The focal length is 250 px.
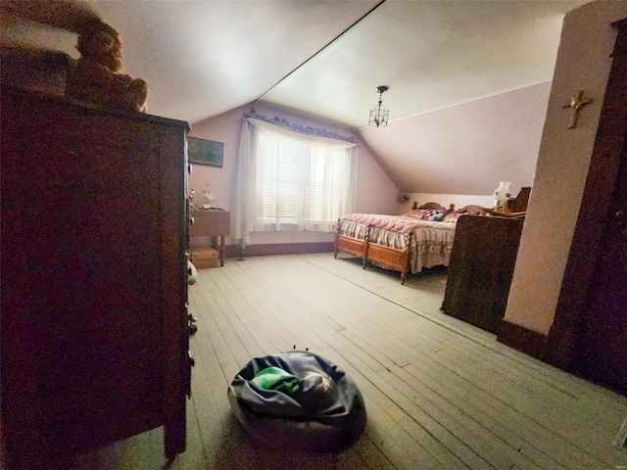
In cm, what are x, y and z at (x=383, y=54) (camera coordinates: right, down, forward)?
(65, -169, 230)

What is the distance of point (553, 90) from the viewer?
158cm

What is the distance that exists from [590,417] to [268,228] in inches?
149

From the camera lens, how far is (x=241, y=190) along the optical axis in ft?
12.6

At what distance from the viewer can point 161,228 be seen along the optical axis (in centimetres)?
75

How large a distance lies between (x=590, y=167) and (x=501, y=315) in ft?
3.67

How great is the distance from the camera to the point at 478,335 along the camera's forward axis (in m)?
1.88

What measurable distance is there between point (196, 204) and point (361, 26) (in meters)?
3.00

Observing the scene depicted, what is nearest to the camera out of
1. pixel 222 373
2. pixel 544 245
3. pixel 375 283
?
pixel 222 373

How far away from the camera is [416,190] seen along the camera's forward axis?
207 inches

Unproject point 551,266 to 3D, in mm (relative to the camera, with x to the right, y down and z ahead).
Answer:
(1534, 206, 1590)

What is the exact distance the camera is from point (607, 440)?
1.06 metres

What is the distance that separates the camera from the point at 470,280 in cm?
208

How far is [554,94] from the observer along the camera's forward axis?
1562mm

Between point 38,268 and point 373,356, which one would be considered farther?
point 373,356

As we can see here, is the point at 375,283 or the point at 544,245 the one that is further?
the point at 375,283

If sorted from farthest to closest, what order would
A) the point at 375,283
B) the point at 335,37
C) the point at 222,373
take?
the point at 375,283 > the point at 335,37 > the point at 222,373

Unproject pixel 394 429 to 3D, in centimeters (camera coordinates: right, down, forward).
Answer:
(34, 82, 104)

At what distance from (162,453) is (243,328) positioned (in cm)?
90

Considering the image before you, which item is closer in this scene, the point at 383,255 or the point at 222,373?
the point at 222,373

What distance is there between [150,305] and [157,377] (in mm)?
250

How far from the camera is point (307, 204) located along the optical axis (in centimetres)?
447

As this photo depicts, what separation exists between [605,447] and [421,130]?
3828mm
